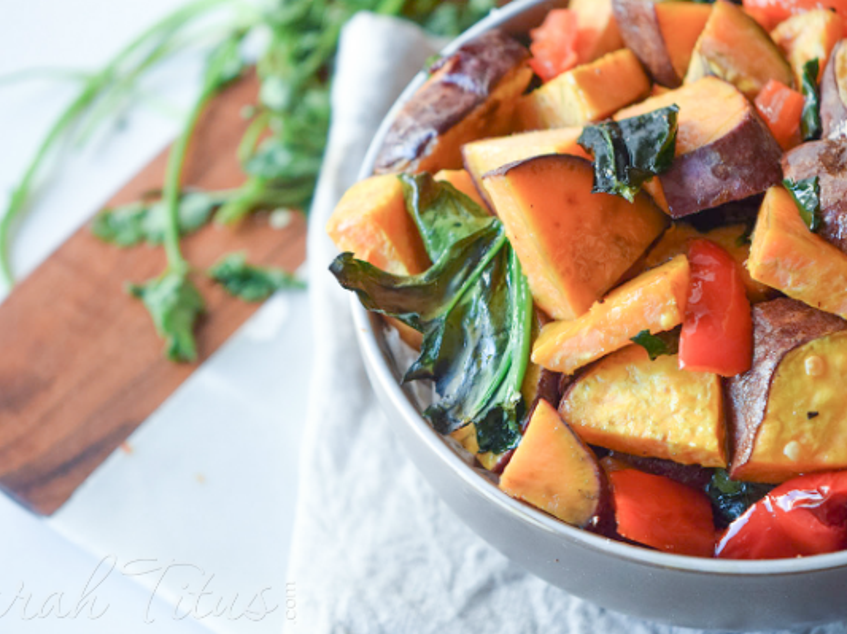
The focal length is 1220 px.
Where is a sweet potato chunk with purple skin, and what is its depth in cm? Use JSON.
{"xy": [569, 229], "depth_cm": 26.2}
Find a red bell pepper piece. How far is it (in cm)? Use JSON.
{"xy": [803, 517], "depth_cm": 24.5}
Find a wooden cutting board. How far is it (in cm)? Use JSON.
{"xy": [99, 336], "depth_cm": 40.2}
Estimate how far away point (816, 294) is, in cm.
25.0
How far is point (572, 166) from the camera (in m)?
0.262
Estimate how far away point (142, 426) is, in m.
0.373
